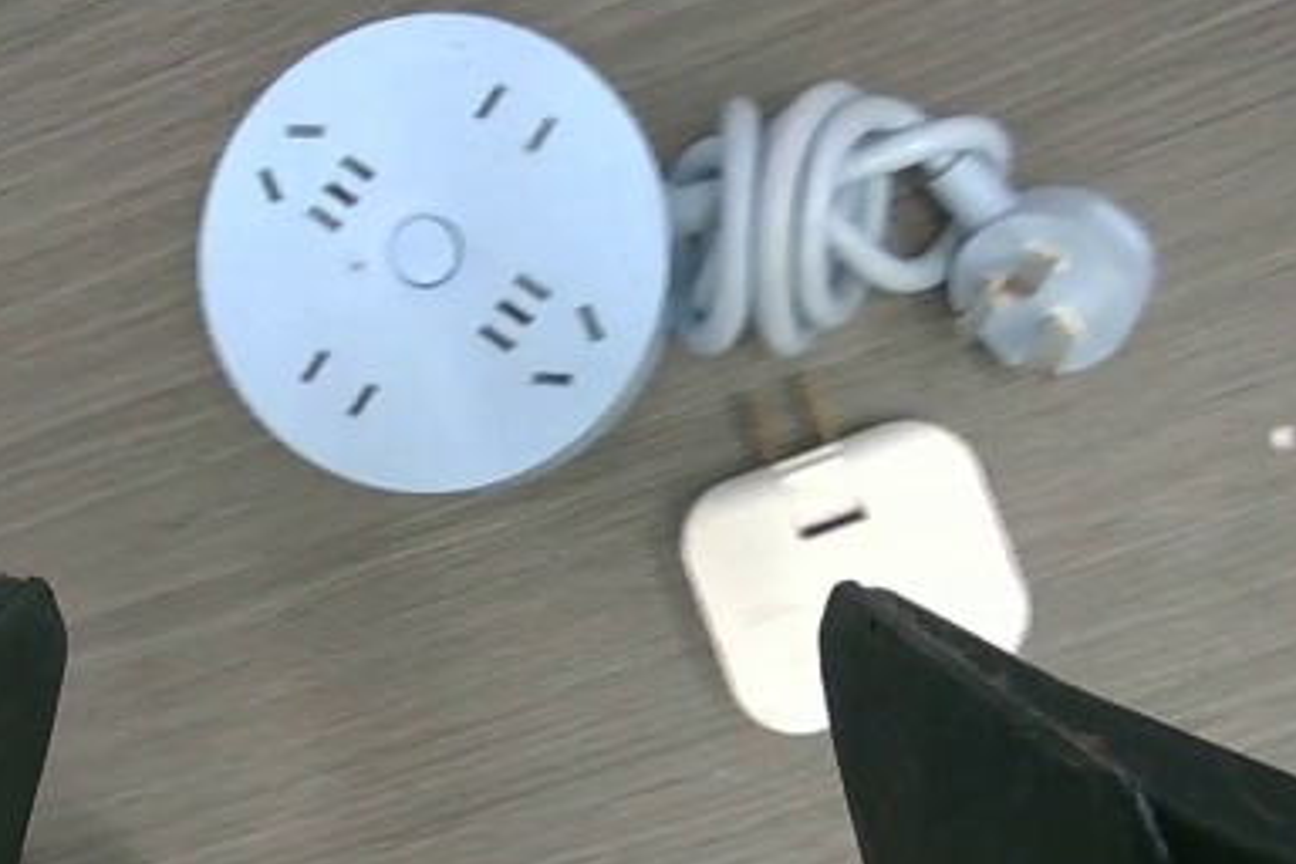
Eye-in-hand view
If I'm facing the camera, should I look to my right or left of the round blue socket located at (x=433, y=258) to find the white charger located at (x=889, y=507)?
Left.
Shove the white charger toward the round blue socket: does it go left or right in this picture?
Left.
